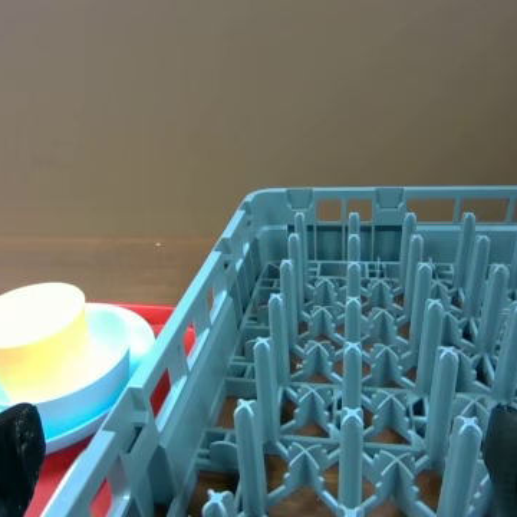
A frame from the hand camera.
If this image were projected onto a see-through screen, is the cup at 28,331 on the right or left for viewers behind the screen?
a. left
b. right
b. right
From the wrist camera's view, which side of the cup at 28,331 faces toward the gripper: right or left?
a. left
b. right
b. right
